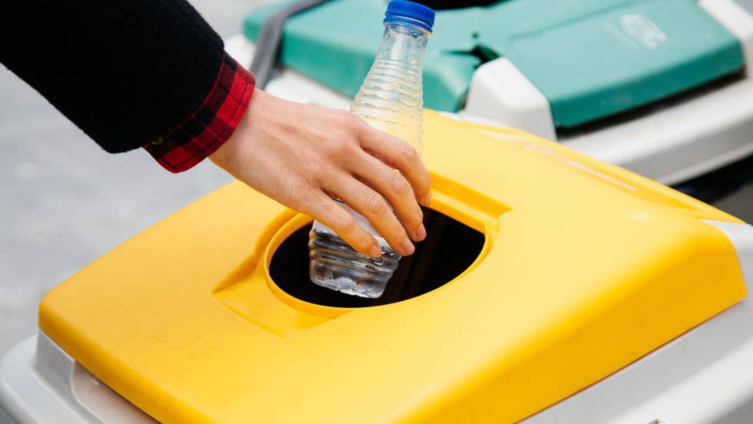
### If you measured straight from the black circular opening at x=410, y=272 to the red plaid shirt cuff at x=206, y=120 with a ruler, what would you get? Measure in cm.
29.6 cm

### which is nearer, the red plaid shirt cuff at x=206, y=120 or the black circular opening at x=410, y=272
the red plaid shirt cuff

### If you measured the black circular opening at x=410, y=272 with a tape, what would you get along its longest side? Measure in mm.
176 mm

